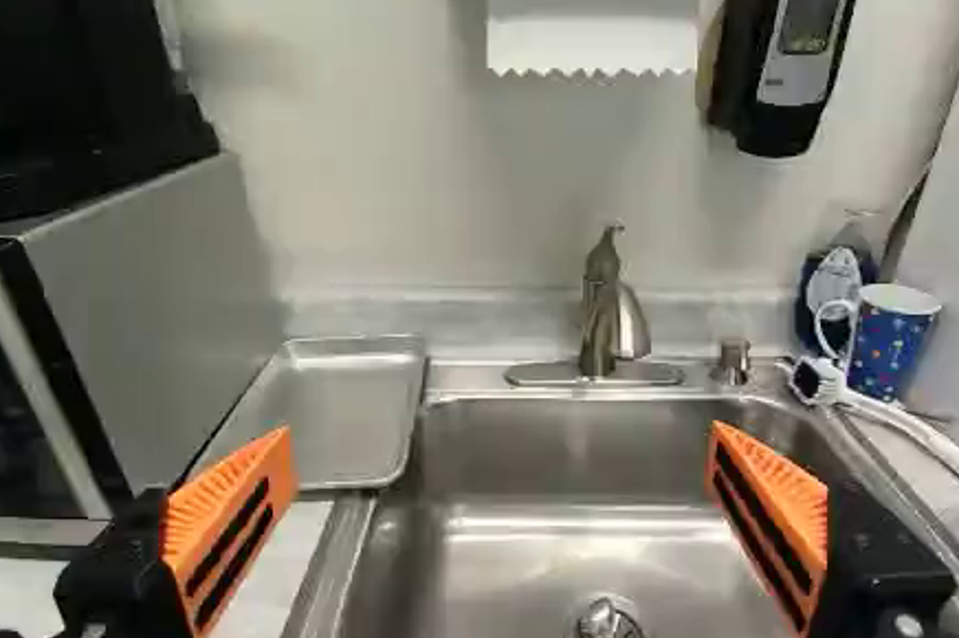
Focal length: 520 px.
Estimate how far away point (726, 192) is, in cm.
75.3
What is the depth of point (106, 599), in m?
0.103
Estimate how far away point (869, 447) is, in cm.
62.4
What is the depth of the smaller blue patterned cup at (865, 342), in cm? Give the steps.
True span ≈ 14.0 cm
Edge pixels: (847, 384), (890, 285)
Apparent span = √((890 − 847)² + (384 − 285)²) = 108 px
Depth = focal length × true span ÷ apparent span = 520 × 14.0 ÷ 108 = 67.4 cm
